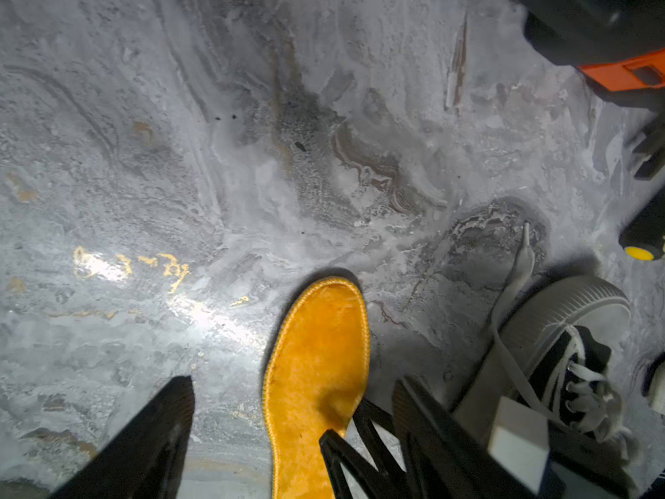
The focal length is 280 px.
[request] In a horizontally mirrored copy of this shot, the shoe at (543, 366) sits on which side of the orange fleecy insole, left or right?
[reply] left
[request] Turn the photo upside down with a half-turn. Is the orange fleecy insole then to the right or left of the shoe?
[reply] right
